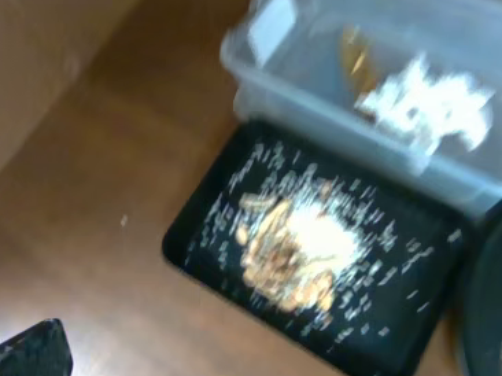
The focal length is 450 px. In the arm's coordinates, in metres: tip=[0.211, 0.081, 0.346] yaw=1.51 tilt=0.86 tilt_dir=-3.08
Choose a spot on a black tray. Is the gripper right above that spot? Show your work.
Black tray: pixel (372, 342)
Spot straight below the gripper: (341, 361)
Error right in the picture ≈ 0.030 m
Error up in the picture ≈ 0.018 m
Picture right, in the arm's axes = (cos(yaw), sin(yaw)) = (cos(1.51), sin(1.51)) = (0.061, 0.998)
Picture up, in the arm's axes = (-sin(yaw), cos(yaw)) = (-0.998, 0.061)
Move = error right × picture right + error up × picture up = 0.030 × (0.061, 0.998) + 0.018 × (-0.998, 0.061) = (-0.016, 0.031) m
Goal = tip + move = (0.211, 0.081) + (-0.016, 0.031) = (0.195, 0.112) m
Length of the move = √((-0.016)² + 0.031²) = 0.035 m
Lined up (within 0.02 m)? 0.035 ≥ 0.02, so no
